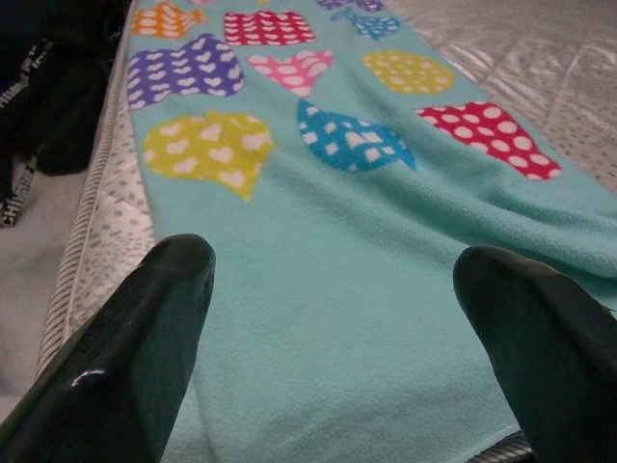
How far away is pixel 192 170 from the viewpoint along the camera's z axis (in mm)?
323

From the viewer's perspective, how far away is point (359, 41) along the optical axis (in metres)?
0.60

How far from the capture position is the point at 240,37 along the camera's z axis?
0.58 meters

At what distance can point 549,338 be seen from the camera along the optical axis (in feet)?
0.22

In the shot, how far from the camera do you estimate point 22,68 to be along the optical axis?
3.015 ft

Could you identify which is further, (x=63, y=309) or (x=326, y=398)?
(x=63, y=309)

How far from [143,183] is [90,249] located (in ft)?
0.23

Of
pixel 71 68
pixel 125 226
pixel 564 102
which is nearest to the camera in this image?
pixel 125 226

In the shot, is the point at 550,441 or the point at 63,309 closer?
the point at 550,441

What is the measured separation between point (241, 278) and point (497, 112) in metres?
0.38

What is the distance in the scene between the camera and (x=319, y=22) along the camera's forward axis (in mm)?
648

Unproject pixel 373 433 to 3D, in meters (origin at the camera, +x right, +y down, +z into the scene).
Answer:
(0.033, 0.111, 0.212)

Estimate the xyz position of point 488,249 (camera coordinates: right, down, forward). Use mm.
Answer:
(44, 5, 98)

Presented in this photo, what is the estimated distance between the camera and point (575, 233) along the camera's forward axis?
28.9cm

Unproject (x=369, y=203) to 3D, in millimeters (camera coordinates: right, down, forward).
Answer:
(46, -21, 311)

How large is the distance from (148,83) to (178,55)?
3.18 inches

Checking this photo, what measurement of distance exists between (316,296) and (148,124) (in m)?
0.24

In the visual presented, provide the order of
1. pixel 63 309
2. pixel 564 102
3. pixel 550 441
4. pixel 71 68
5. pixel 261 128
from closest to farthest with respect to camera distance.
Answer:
pixel 550 441 < pixel 63 309 < pixel 261 128 < pixel 564 102 < pixel 71 68

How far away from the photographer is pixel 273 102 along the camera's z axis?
407mm

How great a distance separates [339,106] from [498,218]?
22.2cm

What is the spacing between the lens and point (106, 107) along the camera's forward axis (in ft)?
1.36

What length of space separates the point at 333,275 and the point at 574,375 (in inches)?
8.01

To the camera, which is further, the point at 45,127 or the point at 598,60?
the point at 45,127
